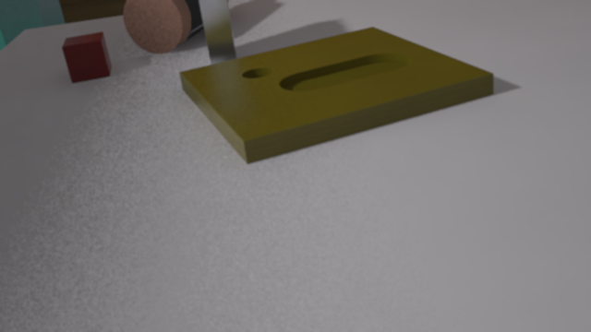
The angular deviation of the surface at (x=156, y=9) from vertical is 0°.
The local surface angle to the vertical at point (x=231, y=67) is 90°.
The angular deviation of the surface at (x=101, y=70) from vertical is 0°.
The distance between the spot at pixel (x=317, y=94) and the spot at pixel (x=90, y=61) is 200 mm.
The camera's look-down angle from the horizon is 25°.
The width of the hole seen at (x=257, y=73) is 19 mm.
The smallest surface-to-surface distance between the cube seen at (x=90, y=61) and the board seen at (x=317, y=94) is 79 mm.
